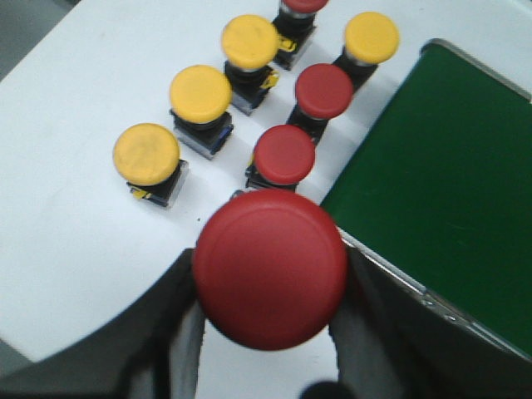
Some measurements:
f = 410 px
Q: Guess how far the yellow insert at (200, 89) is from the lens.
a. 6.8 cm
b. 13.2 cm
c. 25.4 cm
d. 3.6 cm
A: c. 25.4 cm
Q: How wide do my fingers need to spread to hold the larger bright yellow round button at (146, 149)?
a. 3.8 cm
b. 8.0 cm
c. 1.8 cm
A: a. 3.8 cm
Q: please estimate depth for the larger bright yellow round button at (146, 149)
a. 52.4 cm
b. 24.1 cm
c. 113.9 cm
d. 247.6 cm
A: b. 24.1 cm
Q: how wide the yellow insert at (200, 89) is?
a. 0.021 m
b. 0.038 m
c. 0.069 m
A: b. 0.038 m
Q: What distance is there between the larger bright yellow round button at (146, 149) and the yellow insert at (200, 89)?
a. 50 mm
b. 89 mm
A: a. 50 mm
